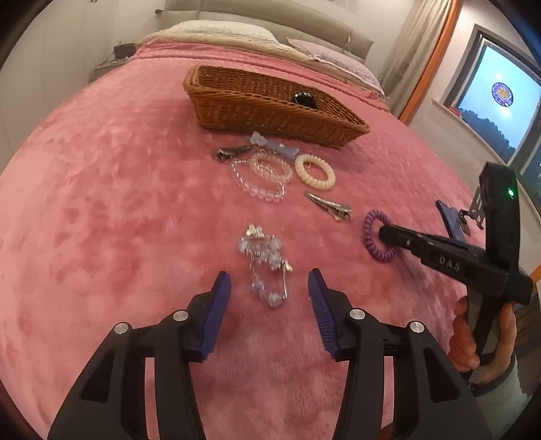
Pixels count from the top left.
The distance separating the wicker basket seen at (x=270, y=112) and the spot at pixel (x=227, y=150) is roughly 7.4 cm.
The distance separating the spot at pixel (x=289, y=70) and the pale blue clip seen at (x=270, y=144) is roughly 92.6 cm.
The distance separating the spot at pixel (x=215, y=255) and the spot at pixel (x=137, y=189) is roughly 9.6 cm.
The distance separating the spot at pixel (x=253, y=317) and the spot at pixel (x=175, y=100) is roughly 35.8 cm.
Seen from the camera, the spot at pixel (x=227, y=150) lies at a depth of 21.8 cm.
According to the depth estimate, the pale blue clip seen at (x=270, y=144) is 24.6 cm from the camera.
